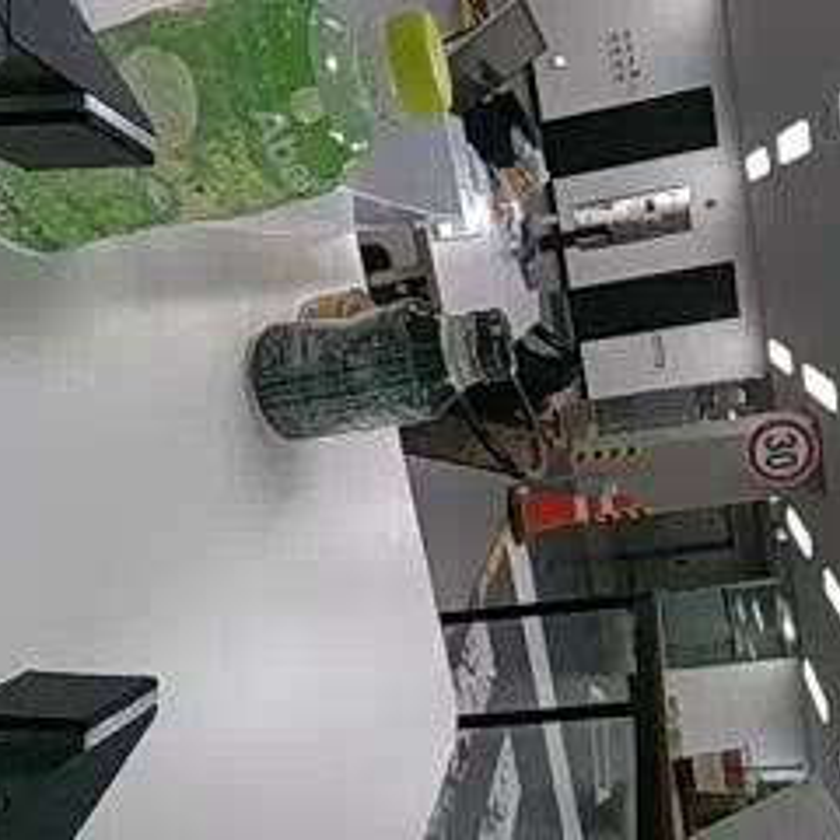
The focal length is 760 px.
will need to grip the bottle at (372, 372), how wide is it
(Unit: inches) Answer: 2.2
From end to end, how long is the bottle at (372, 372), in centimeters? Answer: 13.8
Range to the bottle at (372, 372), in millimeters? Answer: 377
